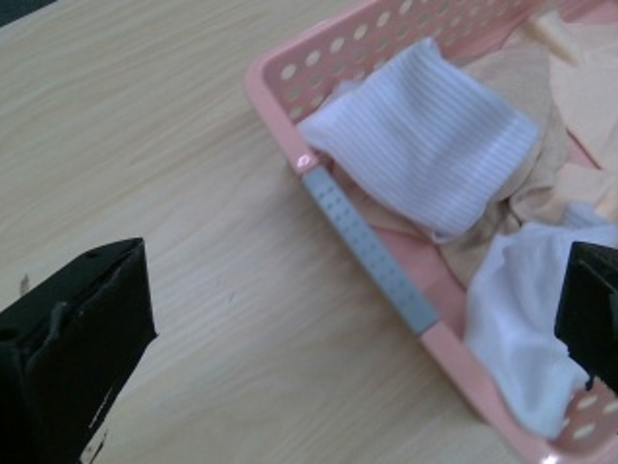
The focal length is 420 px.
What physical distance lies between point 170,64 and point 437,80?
0.683 ft

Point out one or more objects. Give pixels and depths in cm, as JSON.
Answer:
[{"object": "white sock", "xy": [427, 140], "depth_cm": 20.4}]

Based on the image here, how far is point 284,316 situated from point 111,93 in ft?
0.687

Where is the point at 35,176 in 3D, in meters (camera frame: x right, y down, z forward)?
(-0.186, -0.037, 0.286)

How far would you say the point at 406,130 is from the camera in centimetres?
20.7

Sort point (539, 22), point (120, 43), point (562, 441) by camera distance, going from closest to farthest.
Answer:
point (562, 441), point (539, 22), point (120, 43)

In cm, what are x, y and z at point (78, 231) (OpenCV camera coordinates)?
(-14.7, -0.1, 26.9)

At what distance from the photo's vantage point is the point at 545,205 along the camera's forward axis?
9.45 inches

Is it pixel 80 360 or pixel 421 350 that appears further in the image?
pixel 421 350

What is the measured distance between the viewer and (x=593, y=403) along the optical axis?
0.534 ft

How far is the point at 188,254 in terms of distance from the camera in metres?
0.258

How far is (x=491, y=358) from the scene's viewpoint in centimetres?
15.5

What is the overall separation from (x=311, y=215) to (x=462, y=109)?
0.354 feet

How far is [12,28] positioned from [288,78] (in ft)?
0.887

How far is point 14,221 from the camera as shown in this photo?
0.901 feet

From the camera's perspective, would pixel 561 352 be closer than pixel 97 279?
No

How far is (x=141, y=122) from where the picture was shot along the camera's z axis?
29.6cm

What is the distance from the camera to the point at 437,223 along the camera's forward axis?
0.217m
